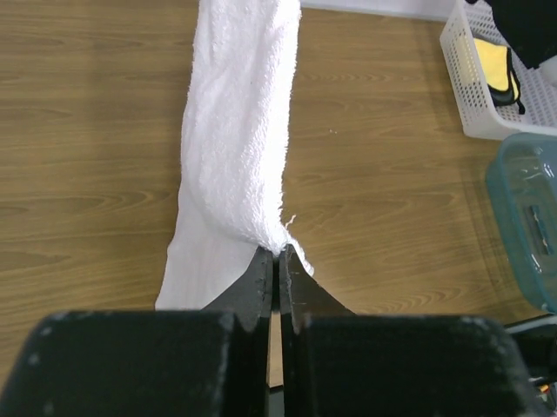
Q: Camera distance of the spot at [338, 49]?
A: Somewhere near 71 cm.
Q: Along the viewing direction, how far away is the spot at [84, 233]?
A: Maybe 47 cm.
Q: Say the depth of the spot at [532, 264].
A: I'd say 59 cm.
